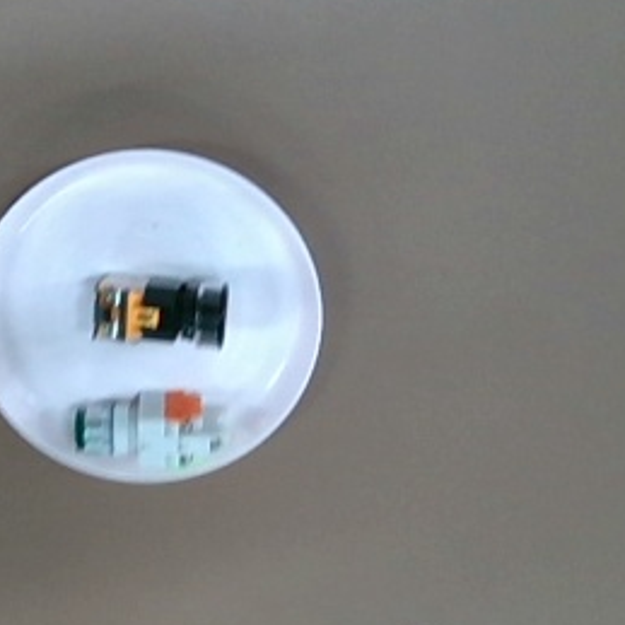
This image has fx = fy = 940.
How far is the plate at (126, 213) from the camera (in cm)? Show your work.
Actual span ~ 18.0 cm
Edge pixels: (145, 150), (145, 481)
Apparent span = 481 - 150 = 331 px
Depth = focal length * actual span / apparent span = 940 * 18.0 / 331 = 51.1 cm
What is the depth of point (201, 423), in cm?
50.3
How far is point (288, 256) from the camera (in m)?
0.494
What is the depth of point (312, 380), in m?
0.524
